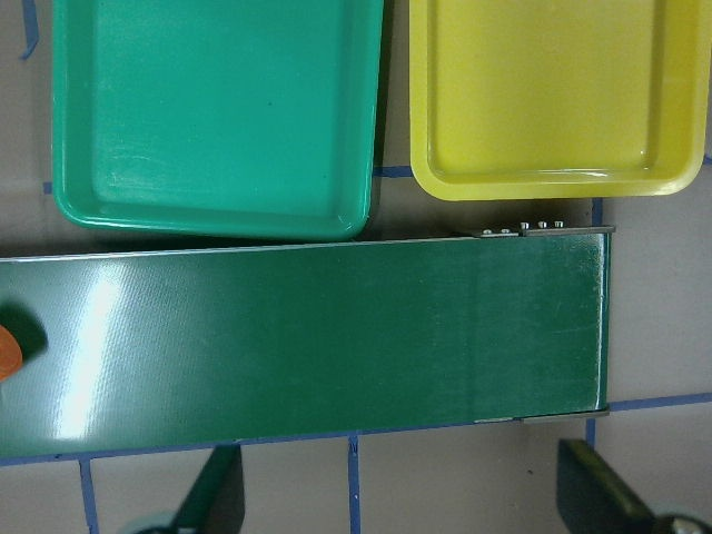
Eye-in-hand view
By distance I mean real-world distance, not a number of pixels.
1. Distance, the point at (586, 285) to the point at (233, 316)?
about 28.3 centimetres
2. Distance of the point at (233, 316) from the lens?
about 39.3 centimetres
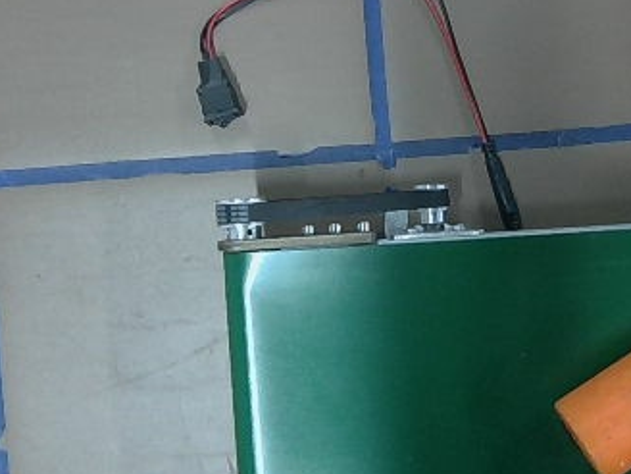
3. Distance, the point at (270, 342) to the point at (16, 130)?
about 20.7 centimetres
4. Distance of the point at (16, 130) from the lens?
about 54.0 centimetres
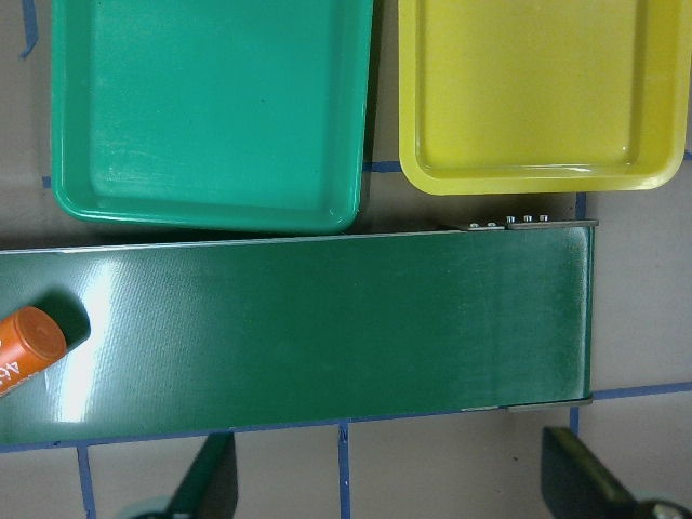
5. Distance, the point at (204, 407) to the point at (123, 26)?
about 32.2 centimetres
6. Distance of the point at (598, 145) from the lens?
about 47.1 centimetres
